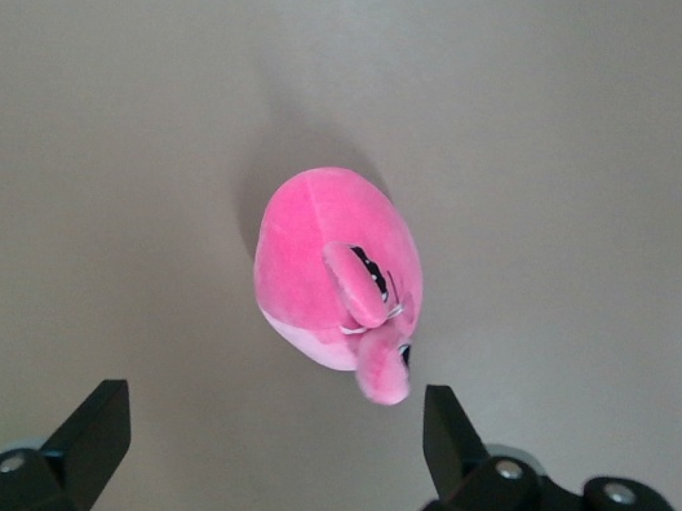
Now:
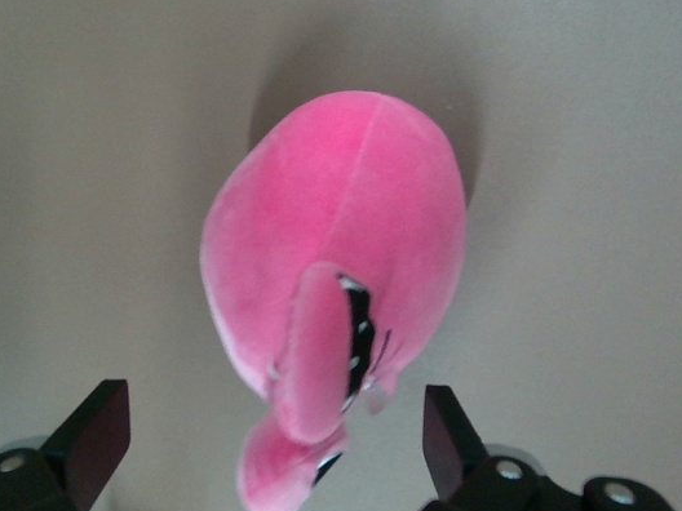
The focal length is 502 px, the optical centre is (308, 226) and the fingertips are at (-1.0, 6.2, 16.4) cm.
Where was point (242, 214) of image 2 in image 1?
[276, 268]
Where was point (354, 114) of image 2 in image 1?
[298, 185]
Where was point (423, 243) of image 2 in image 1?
[372, 219]
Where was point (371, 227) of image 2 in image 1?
[341, 225]
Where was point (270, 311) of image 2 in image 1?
[323, 298]
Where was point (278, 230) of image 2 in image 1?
[300, 257]
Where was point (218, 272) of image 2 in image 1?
[283, 307]
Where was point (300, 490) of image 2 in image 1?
[400, 368]
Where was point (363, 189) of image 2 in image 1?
[325, 212]
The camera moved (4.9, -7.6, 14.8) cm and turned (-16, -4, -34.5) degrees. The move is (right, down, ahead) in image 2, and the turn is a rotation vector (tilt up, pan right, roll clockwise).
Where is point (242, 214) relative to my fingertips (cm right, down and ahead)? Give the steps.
In image 1: (276, 268)
Lens distortion: small
Corrected for the turn = (276, 268) rotated by (16, 4, 34.5) degrees = (332, 119)
Disparity in y = 119 - 214 = -95 px
Pixels from centre = 119 - 226 = -107 px
Depth = (focal length · move down - pixels from centre · move ahead) / disparity = (502 · (-7.6) - (-107) · 14.8) / (-95) = (-3815.2 - (-1583.6)) / (-95) = -2231.6 / (-95) = 23.5 cm
Right of the camera = (x - centre x) · depth / focal length = (242 - 308) · 23.5 / 502 = -3.1 cm
Down from the camera = (y - centre y) · depth / focal length = (214 - 226) · 23.5 / 502 = -0.6 cm
From the fingertips = (right, down, depth) - fingertips = (-3.1, -0.6, 23.5) - (-1.0, 6.2, 16.4) = (-2.1, -6.8, 7.1) cm
Is that point where the fingertips would close? no
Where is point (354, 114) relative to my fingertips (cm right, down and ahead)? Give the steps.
In image 1: (298, 185)
Lens distortion: small
Corrected for the turn = (298, 185) rotated by (16, 4, 34.5) degrees = (401, 58)
Disparity in y = 58 - 114 = -56 px
Pixels from centre = 58 - 226 = -168 px
Depth = (focal length · move down - pixels from centre · move ahead) / disparity = (502 · (-7.6) - (-168) · 14.8) / (-56) = (-3815.2 - (-2486.4)) / (-56) = -1328.8 / (-56) = 23.7 cm
Right of the camera = (x - centre x) · depth / focal length = (354 - 308) · 23.7 / 502 = 2.2 cm
Down from the camera = (y - centre y) · depth / focal length = (114 - 226) · 23.7 / 502 = -5.3 cm
From the fingertips = (right, down, depth) - fingertips = (2.2, -5.3, 23.7) - (-1.0, 6.2, 16.4) = (3.2, -11.5, 7.3) cm
Is that point where the fingertips would close? no
